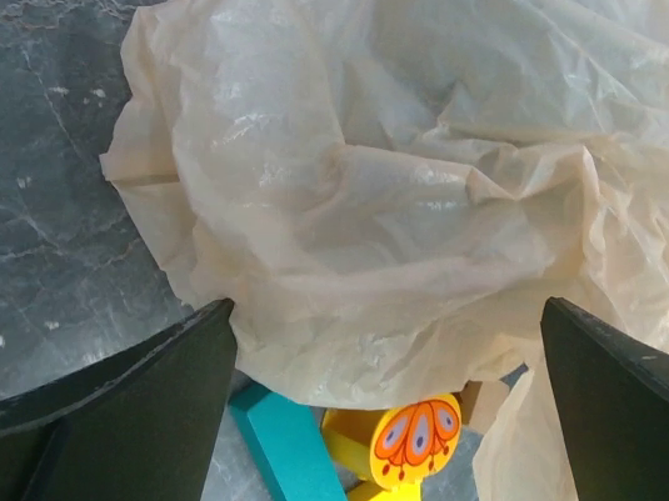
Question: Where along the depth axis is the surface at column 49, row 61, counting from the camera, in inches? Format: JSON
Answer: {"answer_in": 6.5}

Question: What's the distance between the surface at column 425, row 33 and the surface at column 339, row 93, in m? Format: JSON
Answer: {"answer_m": 0.030}

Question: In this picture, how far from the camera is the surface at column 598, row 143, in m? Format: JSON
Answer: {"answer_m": 0.138}

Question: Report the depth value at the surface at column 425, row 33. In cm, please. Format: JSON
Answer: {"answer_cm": 15.3}

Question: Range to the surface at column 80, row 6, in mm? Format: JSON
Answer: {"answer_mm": 168}

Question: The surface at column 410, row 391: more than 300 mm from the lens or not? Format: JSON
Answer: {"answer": false}

